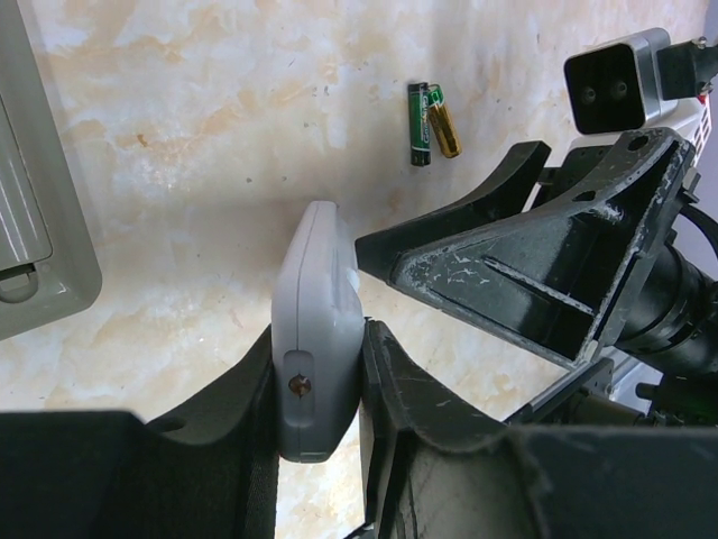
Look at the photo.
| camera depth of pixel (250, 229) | 207 mm |
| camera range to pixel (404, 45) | 249 mm |
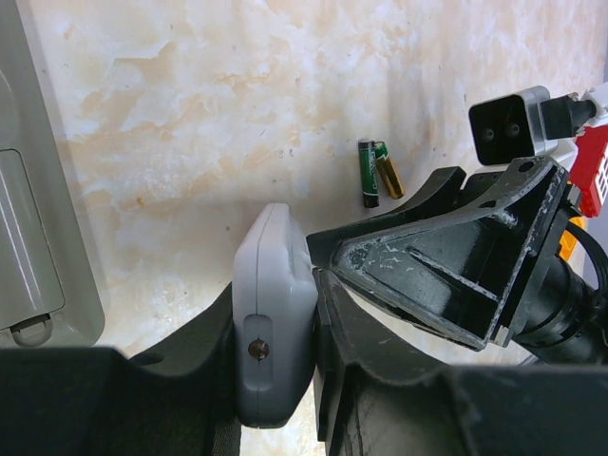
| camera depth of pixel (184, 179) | 189 mm |
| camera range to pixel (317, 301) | 119 mm |
